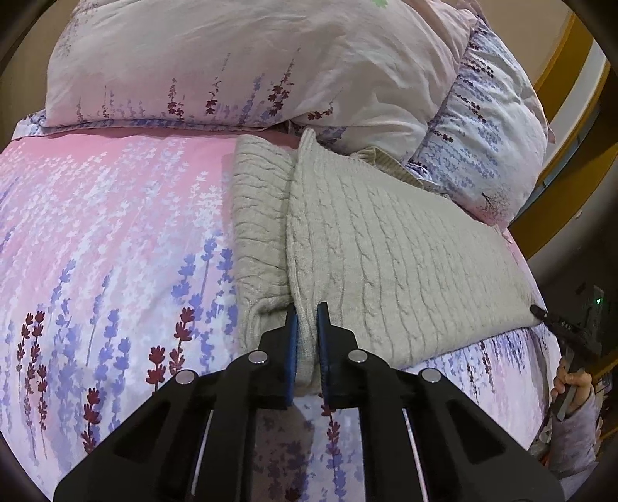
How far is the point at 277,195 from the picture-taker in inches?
6.79

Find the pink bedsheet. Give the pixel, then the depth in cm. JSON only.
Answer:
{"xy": [108, 231], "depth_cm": 11.4}

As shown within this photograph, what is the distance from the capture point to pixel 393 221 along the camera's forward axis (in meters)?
0.197

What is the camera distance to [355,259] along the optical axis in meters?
0.156

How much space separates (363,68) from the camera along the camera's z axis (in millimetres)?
177

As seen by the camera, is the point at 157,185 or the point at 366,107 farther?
the point at 366,107

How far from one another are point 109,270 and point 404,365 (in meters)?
0.192

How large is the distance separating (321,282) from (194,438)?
0.103 metres

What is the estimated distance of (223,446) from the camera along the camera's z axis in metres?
0.040

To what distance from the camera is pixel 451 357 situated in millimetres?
162

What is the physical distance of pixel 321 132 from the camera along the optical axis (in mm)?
252

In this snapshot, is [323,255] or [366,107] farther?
[366,107]

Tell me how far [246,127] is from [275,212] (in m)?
0.138

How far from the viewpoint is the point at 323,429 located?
0.101 meters

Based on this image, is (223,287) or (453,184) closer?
(223,287)

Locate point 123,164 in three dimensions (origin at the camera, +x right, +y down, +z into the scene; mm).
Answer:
(-157, -73, 148)

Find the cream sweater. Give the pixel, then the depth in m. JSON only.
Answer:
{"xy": [386, 251], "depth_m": 0.172}

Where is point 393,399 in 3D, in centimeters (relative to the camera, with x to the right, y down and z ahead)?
(2.5, 4.3, 5.6)

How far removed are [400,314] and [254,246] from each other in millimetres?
103
